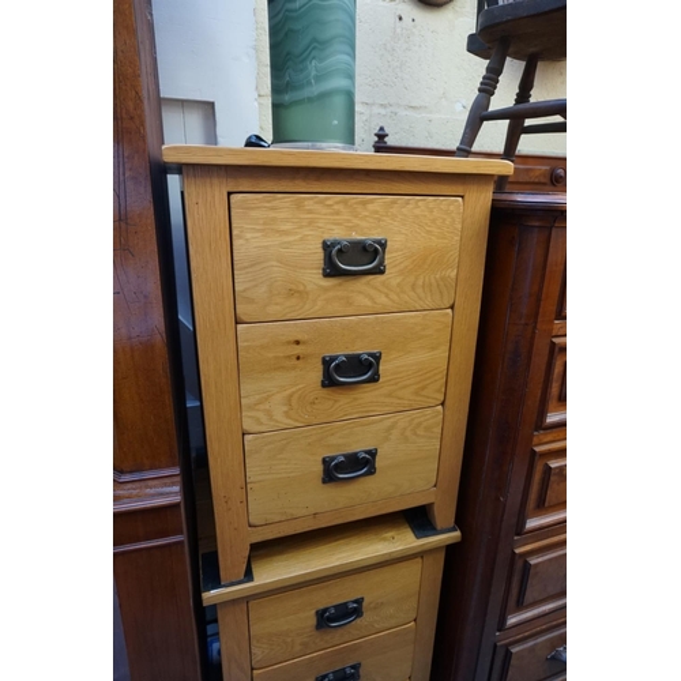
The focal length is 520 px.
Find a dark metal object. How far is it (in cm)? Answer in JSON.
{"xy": [354, 256], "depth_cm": 73.4}
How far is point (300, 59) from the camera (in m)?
0.810
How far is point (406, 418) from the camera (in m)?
0.853
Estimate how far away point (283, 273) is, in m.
0.712
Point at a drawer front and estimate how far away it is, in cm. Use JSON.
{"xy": [339, 218], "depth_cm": 71.4}
